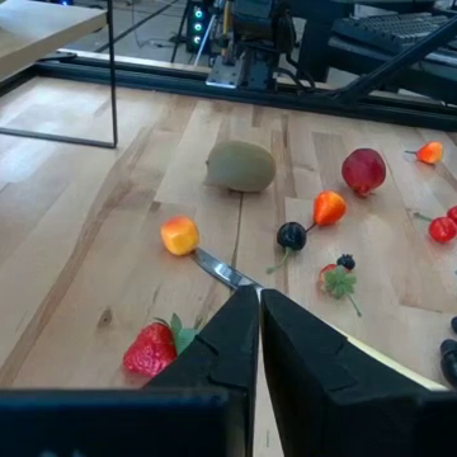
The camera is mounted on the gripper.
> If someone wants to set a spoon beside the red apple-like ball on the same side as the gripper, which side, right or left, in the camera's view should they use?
left
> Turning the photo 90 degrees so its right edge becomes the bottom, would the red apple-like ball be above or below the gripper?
below
